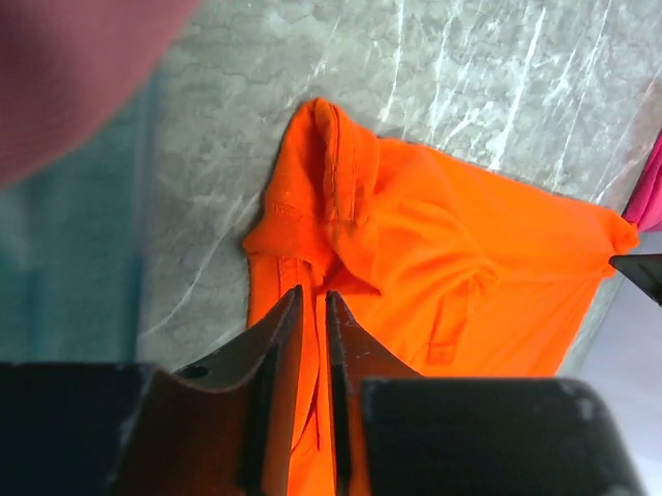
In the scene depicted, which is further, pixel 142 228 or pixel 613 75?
pixel 613 75

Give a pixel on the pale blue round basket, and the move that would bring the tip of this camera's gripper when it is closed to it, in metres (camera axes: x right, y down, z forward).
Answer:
[62, 289], offset (-0.083, -0.005, -0.016)

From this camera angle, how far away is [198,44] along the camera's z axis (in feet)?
0.429

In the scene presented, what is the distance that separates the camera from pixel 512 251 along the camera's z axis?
1.091ft

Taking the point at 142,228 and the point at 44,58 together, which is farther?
the point at 142,228

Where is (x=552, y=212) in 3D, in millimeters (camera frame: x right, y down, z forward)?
(201, -35, 362)

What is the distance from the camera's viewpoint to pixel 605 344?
0.795 m

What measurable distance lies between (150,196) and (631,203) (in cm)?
62.5

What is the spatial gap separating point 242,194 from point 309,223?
3.0 cm

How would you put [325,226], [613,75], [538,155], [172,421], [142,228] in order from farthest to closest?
[613,75], [538,155], [325,226], [142,228], [172,421]

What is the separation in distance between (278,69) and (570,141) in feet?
0.986

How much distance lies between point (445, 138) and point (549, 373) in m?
0.532

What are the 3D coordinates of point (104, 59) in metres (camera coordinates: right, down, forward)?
(-0.065, -0.055, 0.116)

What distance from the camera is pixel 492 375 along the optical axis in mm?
427

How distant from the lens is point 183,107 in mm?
136

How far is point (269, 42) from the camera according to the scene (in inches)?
5.74

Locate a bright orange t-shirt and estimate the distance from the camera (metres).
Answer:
(465, 268), 0.277 metres

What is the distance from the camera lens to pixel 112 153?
127 mm

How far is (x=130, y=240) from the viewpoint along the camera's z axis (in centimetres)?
14.1
